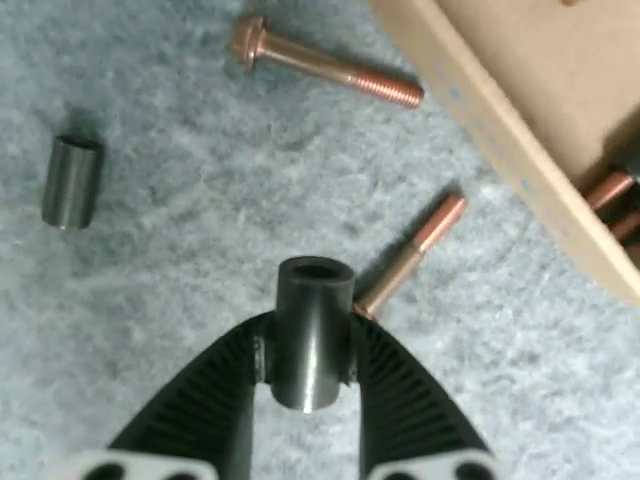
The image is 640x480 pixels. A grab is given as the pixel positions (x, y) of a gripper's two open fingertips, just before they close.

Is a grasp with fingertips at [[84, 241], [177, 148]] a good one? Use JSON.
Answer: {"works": false, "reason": "slips"}

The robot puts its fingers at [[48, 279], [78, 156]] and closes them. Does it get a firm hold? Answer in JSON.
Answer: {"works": false, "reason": "finger_hits_object"}

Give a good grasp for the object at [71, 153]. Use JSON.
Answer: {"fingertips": [[27, 166], [126, 197]]}

